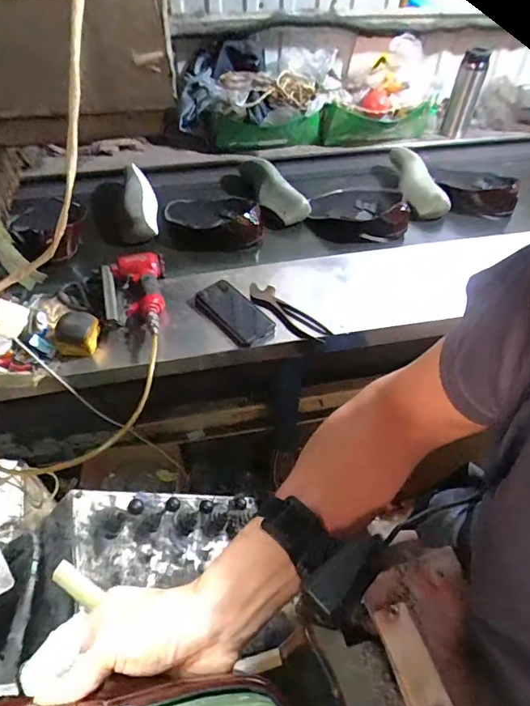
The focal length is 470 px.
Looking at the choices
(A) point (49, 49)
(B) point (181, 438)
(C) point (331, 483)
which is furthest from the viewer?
(B) point (181, 438)

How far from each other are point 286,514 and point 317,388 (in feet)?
3.370

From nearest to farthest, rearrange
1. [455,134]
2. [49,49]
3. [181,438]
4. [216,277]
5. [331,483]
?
[331,483] < [49,49] < [216,277] < [455,134] < [181,438]

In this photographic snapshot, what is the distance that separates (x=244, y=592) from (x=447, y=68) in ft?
4.460

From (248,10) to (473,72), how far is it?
23.54 inches

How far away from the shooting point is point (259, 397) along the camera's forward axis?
4.639 feet

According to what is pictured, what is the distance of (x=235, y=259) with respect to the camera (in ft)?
3.702

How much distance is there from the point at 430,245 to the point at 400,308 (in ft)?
0.500

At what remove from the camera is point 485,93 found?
1262 mm

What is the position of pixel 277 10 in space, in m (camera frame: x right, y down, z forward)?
(0.030, -0.853, 1.171)

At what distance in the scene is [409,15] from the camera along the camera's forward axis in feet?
3.779

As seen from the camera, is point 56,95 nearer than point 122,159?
Yes

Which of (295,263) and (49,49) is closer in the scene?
(49,49)

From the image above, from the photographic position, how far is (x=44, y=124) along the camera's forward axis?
2.466 feet

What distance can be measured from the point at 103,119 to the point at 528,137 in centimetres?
114.6

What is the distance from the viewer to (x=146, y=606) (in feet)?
1.078

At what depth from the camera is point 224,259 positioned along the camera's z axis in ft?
3.681

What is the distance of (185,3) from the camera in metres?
1.138

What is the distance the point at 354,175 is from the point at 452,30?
0.428 m

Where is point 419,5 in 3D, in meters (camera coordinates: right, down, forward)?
(0.380, -0.856, 1.156)

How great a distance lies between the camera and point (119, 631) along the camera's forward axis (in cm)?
31.5

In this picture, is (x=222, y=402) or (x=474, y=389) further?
(x=222, y=402)

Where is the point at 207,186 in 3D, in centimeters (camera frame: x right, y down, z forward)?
(-15.2, -43.9, 123.8)
